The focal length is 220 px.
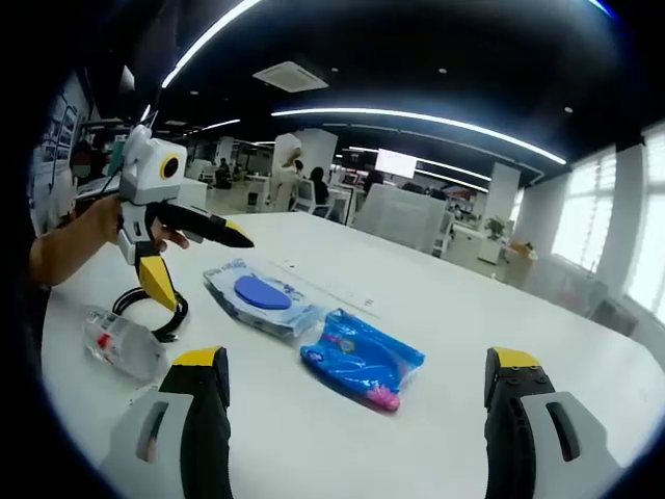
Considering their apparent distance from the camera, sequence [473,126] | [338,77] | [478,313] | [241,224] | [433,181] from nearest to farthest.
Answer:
[478,313] < [241,224] < [338,77] < [473,126] < [433,181]

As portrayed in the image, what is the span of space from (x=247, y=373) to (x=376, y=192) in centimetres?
103.0

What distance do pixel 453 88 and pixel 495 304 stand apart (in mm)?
3155

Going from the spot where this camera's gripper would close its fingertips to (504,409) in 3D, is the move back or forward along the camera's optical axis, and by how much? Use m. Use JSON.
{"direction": "back", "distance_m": 0.077}

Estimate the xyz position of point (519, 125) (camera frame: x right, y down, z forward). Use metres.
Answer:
(2.639, -2.040, 2.303)

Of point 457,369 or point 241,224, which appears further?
point 241,224

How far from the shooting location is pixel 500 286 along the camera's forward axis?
2.286 feet

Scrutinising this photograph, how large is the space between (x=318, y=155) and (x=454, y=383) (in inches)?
174.22

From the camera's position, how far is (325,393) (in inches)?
7.82

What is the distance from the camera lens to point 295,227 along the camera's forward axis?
79.5cm

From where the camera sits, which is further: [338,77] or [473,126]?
[473,126]

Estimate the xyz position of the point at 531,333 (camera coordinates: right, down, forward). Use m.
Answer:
(0.445, 0.198, 0.389)

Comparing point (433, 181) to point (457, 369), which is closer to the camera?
point (457, 369)

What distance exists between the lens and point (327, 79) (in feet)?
8.857

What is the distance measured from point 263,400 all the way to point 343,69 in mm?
3617

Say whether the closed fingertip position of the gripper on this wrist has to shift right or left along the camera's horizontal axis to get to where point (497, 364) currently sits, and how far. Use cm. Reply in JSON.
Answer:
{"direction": "right", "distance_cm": 5.8}

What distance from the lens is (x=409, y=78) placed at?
2307 mm

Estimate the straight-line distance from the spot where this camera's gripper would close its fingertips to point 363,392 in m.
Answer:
0.106

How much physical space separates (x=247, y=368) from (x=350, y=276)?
12.98 inches

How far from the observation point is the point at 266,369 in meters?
0.207

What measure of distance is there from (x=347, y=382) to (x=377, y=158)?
399.9cm

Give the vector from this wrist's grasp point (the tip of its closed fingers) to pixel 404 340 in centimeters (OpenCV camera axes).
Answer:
(6.8, 7.8, 18.7)

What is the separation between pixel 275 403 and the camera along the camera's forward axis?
0.169 metres

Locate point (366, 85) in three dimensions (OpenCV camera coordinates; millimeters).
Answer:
(211, -2641, 2736)

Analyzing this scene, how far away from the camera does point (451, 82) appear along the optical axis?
2105 millimetres

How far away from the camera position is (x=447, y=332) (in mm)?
356

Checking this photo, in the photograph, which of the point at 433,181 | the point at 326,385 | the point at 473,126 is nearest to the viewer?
the point at 326,385
